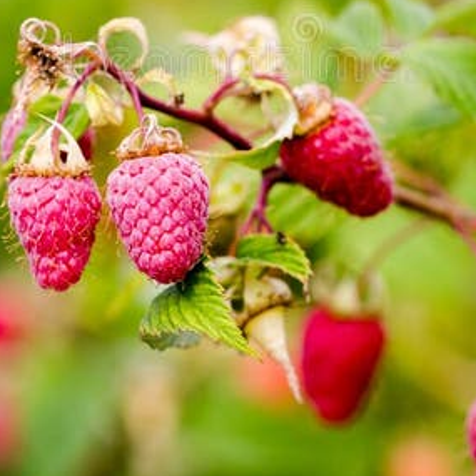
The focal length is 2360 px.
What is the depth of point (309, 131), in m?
0.39
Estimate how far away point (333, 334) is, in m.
0.45
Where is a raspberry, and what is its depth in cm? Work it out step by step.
Location: (54, 211)
Edges: (52, 127), (59, 291)
Span in pixels = √((59 - 52)² + (291 - 127)²) = 164 px
Physical span ≈ 2.6 cm
Depth = focal length · physical span / span in pixels = 2360 · 2.6 / 164 = 37.4 cm
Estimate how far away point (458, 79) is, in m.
0.42
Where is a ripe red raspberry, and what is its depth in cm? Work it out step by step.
Location: (159, 202)
Edges: (146, 116), (171, 281)
Span in pixels = √((171 - 146)² + (281 - 116)²) = 167 px
Physical span ≈ 2.6 cm
Depth = focal length · physical span / span in pixels = 2360 · 2.6 / 167 = 36.7 cm
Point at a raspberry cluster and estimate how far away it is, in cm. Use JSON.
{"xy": [179, 229], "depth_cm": 36.1}
